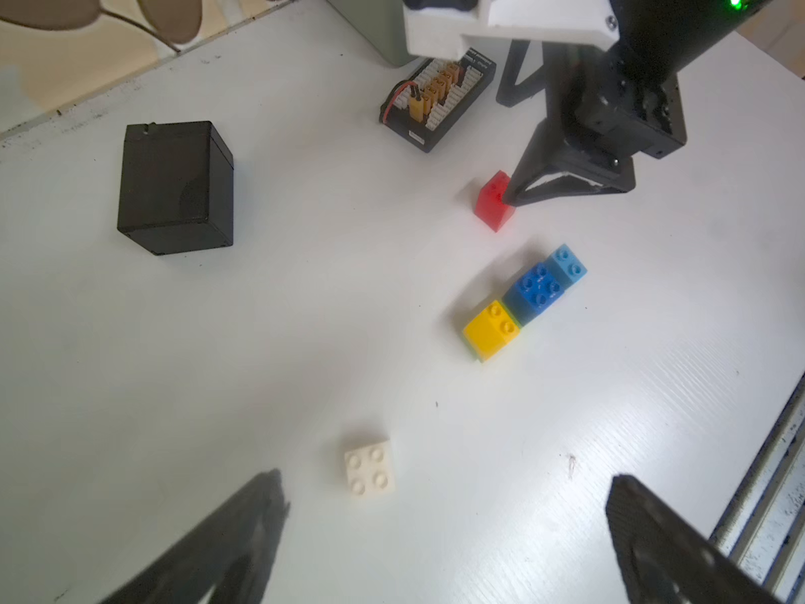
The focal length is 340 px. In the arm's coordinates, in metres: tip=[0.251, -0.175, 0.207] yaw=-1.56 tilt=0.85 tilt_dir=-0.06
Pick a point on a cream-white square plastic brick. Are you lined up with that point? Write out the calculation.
Cream-white square plastic brick: at (368, 460)
Going straight down, the gripper lands at: (426, 460)
Gap right in the picture ~ -0.042 m
Gap up in the picture ~ 0.001 m
Picture right, in the arm's axes = (cos(yaw), sin(yaw)) = (cos(-1.56), sin(-1.56)) = (0.011, -1.000)
Picture up, in the arm's axes = (-sin(yaw), cos(yaw)) = (1.000, 0.011)
Move = gap right * picture right + gap up * picture up = -0.042 * (0.011, -1.000) + 0.001 * (1.000, 0.011) = (0.001, 0.042) m
New position = tip + move = (0.251, -0.175) + (0.001, 0.042) = (0.252, -0.133) m
Length of the move = sqrt(0.001**2 + 0.042**2) = 0.042 m
Lined up (within 0.02 m)? 0.042 >= 0.02, so no
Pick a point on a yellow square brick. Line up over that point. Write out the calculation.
Yellow square brick: at (492, 330)
Going straight down, the gripper lands at: (426, 460)
Gap right in the picture ~ 0.051 m
Gap up in the picture ~ 0.091 m
Picture right, in the arm's axes = (cos(yaw), sin(yaw)) = (cos(-1.56), sin(-1.56)) = (0.011, -1.000)
Picture up, in the arm's axes = (-sin(yaw), cos(yaw)) = (1.000, 0.011)
Move = gap right * picture right + gap up * picture up = 0.051 * (0.011, -1.000) + 0.091 * (1.000, 0.011) = (0.092, -0.050) m
New position = tip + move = (0.251, -0.175) + (0.092, -0.050) = (0.343, -0.225) m
Length of the move = sqrt(0.092**2 + (-0.050)**2) = 0.105 m
Lined up already (within 0.02 m)? 0.105 >= 0.02, so no
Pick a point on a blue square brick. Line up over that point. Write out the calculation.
Blue square brick: at (536, 290)
Going straight down, the gripper lands at: (426, 460)
Gap right in the picture ~ 0.087 m
Gap up in the picture ~ 0.122 m
Picture right, in the arm's axes = (cos(yaw), sin(yaw)) = (cos(-1.56), sin(-1.56)) = (0.011, -1.000)
Picture up, in the arm's axes = (-sin(yaw), cos(yaw)) = (1.000, 0.011)
Move = gap right * picture right + gap up * picture up = 0.087 * (0.011, -1.000) + 0.122 * (1.000, 0.011) = (0.123, -0.086) m
New position = tip + move = (0.251, -0.175) + (0.123, -0.086) = (0.374, -0.261) m
Length of the move = sqrt(0.123**2 + (-0.086)**2) = 0.150 m
Lined up already (within 0.02 m)? 0.150 >= 0.02, so no
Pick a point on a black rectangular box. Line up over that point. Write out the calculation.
Black rectangular box: at (177, 158)
Going straight down, the gripper lands at: (426, 460)
Gap right in the picture ~ -0.220 m
Gap up in the picture ~ 0.226 m
Picture right, in the arm's axes = (cos(yaw), sin(yaw)) = (cos(-1.56), sin(-1.56)) = (0.011, -1.000)
Picture up, in the arm's axes = (-sin(yaw), cos(yaw)) = (1.000, 0.011)
Move = gap right * picture right + gap up * picture up = -0.220 * (0.011, -1.000) + 0.226 * (1.000, 0.011) = (0.224, 0.222) m
New position = tip + move = (0.251, -0.175) + (0.224, 0.222) = (0.475, 0.047) m
Length of the move = sqrt(0.224**2 + 0.222**2) = 0.315 m
Lined up already (within 0.02 m)? 0.315 >= 0.02, so no
